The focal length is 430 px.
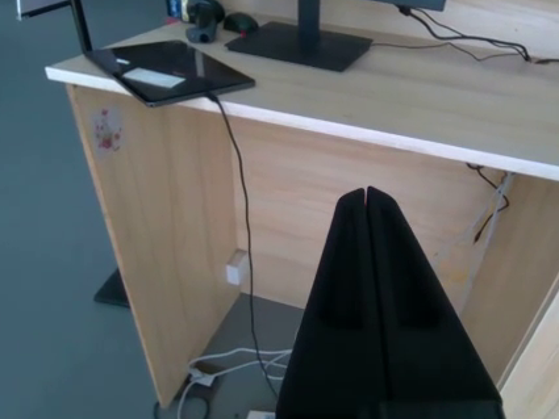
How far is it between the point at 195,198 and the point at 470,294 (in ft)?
2.548

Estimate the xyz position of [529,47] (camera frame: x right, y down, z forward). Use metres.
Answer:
(0.505, -0.326, 0.822)

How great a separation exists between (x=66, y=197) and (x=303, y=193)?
125.5 cm

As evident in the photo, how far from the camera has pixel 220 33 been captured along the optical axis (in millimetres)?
875

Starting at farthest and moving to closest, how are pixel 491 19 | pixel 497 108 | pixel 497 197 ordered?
pixel 497 197, pixel 491 19, pixel 497 108

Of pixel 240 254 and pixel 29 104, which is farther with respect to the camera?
pixel 29 104

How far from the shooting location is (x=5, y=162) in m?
2.235

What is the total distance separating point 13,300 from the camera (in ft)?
5.334

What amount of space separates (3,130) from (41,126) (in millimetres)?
175

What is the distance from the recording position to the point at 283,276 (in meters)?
1.461

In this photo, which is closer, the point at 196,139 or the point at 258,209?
the point at 196,139

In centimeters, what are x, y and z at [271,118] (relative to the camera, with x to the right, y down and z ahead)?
(-0.5, -11.9, 58.9)

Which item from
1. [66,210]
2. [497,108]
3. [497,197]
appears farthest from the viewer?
[66,210]

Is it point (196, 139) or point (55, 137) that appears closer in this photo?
point (196, 139)

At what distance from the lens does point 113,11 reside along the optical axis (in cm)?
350.6

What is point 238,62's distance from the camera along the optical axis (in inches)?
29.12

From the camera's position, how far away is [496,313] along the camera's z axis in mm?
844

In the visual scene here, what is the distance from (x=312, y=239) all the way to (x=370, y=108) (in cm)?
76.0

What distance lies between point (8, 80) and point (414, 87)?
2.822 meters

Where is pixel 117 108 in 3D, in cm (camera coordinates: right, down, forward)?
(-27.5, -17.5, 81.6)

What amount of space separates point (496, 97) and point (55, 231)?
174.2cm

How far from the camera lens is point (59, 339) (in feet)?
4.896

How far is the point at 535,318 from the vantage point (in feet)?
2.037
